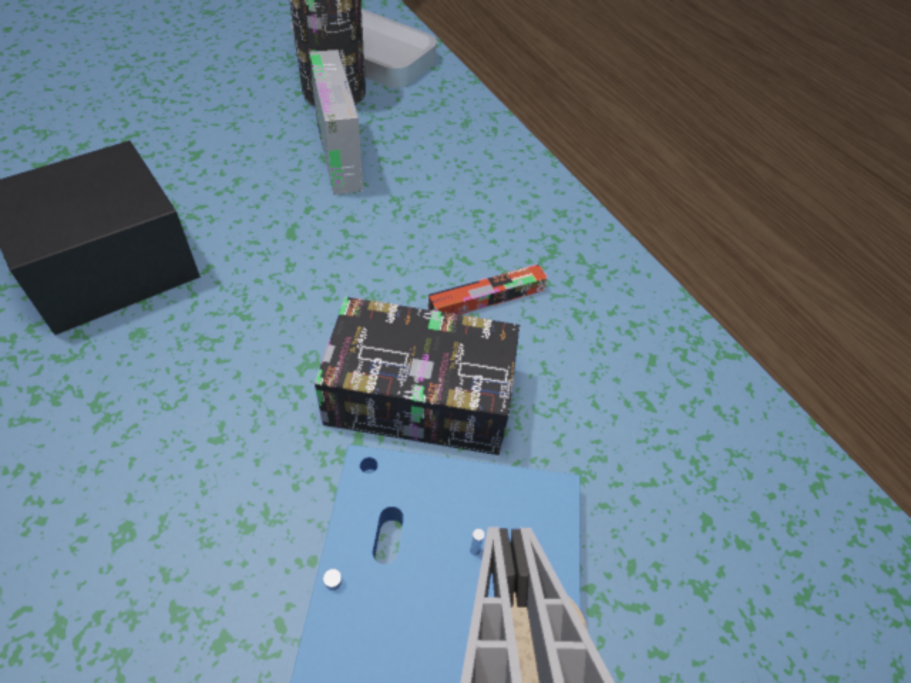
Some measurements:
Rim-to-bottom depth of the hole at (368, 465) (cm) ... 1.8cm
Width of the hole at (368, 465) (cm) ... 1.1cm
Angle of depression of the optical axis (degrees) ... 52°
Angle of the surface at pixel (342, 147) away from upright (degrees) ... 0°
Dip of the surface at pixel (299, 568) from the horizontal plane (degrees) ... 0°
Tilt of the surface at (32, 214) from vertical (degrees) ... 90°
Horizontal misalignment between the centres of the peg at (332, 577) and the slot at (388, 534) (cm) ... 4.0cm
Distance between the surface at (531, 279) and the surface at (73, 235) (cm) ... 32.9cm
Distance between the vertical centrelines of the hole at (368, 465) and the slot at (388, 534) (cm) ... 4.6cm
